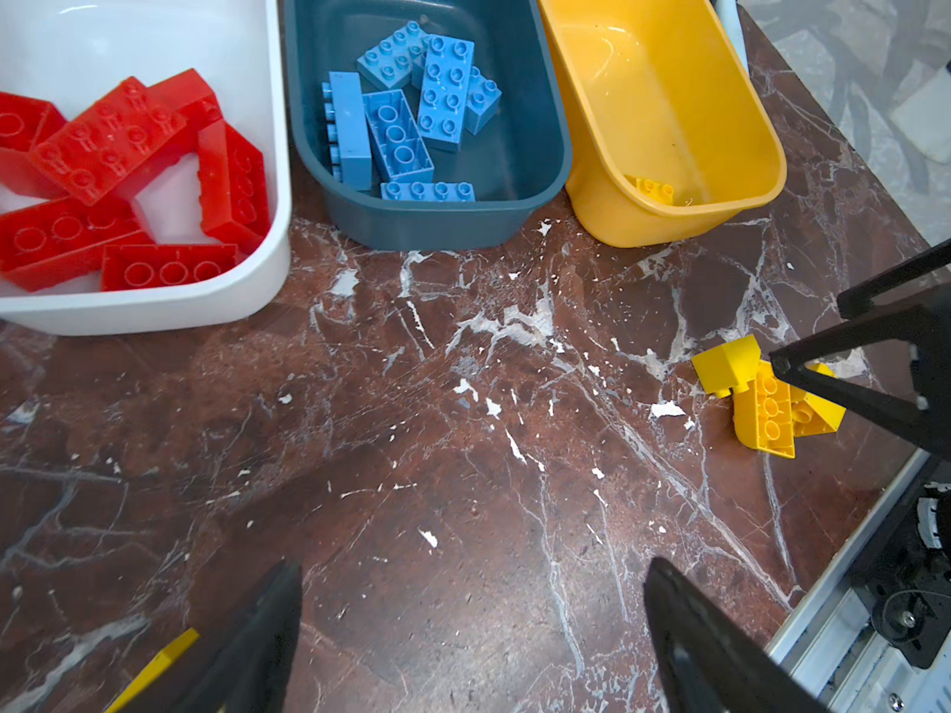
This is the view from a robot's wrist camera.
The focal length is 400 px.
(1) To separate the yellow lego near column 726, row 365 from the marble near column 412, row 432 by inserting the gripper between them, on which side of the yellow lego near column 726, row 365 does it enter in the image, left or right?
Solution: Left
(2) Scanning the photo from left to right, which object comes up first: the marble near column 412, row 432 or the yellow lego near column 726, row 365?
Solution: The marble
